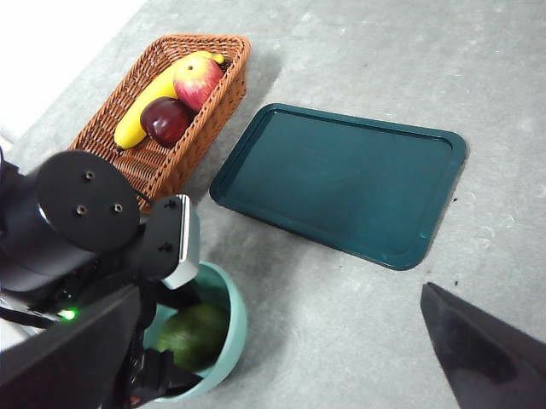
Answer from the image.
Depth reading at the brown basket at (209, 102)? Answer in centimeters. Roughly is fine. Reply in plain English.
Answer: From where the picture was taken, the brown basket at (209, 102) is about 48 centimeters away.
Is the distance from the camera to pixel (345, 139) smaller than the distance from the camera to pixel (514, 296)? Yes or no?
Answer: No.
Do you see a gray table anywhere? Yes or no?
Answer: Yes.
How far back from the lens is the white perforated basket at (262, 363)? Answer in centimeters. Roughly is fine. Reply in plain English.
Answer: This photo doesn't show any white perforated basket.
